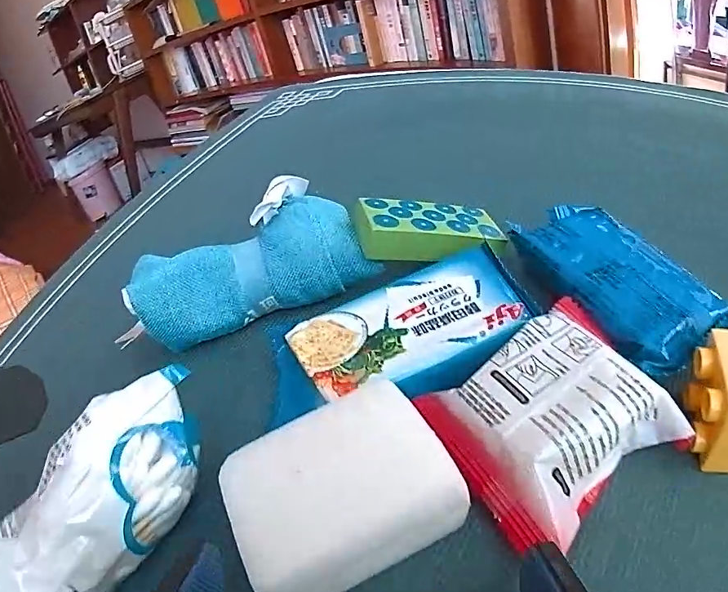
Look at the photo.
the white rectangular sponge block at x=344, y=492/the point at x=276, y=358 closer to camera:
the white rectangular sponge block at x=344, y=492
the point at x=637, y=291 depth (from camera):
156 millimeters
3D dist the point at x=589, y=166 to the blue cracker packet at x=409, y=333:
182 millimeters
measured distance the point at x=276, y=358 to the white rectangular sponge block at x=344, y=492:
81 millimeters
